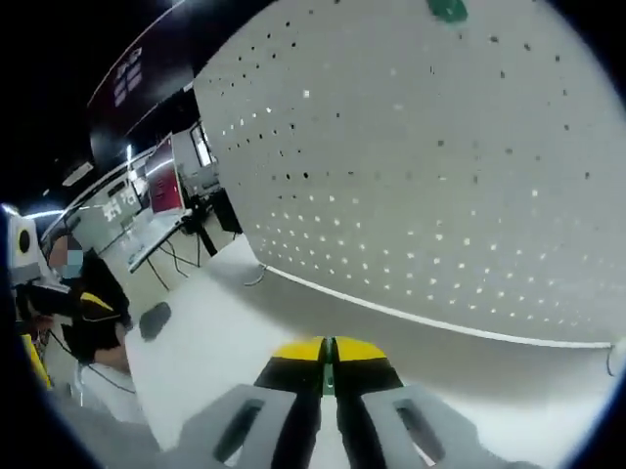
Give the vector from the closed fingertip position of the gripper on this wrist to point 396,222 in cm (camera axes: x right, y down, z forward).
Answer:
(5.1, -7.1, 4.6)

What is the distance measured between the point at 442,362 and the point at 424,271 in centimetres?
11.2

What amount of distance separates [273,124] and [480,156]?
0.619ft

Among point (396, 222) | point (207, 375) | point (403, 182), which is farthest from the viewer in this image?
point (207, 375)

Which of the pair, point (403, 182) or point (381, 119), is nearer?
point (381, 119)

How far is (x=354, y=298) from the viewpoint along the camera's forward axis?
0.29m

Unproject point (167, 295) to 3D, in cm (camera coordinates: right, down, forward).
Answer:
(-38.6, 13.6, 38.3)

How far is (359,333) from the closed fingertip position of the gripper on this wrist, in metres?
0.13

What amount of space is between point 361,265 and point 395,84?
0.18m

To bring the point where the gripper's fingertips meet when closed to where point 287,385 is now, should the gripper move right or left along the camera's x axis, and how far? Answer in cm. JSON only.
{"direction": "left", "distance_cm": 2.5}

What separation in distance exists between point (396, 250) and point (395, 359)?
0.412 ft

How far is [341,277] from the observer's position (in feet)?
0.87

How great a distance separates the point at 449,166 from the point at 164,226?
0.68 m

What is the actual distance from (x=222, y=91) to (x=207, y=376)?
0.39 meters

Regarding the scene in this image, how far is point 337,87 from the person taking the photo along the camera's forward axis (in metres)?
0.13

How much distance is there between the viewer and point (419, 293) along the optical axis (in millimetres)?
205

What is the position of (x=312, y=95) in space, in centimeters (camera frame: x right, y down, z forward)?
(-1.1, -12.2, 14.3)

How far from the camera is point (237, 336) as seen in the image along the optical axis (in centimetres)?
26.7

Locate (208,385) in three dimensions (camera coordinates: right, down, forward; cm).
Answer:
(-15.9, 19.8, 19.5)

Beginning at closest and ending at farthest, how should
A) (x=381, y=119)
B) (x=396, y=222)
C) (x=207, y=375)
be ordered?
1. (x=381, y=119)
2. (x=396, y=222)
3. (x=207, y=375)

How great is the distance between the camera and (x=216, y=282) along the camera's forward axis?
0.39m

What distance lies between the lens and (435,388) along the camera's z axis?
0.497 feet

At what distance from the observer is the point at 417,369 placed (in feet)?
0.58

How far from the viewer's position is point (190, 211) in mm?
510

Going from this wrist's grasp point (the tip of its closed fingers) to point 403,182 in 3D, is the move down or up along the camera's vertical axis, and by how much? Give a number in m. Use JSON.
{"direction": "up", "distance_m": 0.101}

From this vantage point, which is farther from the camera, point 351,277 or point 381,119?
point 351,277

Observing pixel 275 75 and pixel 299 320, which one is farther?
pixel 299 320
